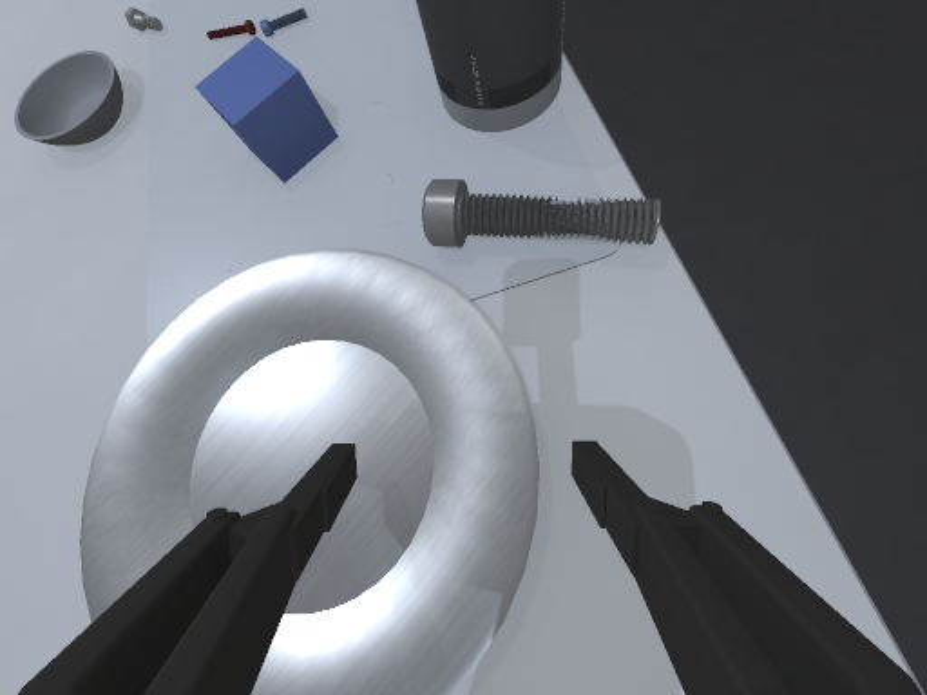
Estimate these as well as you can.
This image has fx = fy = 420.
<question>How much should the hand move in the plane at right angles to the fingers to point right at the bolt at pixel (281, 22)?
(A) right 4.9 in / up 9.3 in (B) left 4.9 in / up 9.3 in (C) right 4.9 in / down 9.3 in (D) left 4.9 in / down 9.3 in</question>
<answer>(B)</answer>
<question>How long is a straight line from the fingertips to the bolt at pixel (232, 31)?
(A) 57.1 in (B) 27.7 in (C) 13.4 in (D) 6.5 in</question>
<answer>(C)</answer>
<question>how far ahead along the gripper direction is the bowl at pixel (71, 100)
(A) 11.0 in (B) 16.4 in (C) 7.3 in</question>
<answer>(C)</answer>
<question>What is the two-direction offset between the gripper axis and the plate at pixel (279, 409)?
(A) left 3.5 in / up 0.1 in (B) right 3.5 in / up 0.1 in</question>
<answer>(A)</answer>
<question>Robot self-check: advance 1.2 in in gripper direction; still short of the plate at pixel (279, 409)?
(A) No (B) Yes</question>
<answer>(B)</answer>
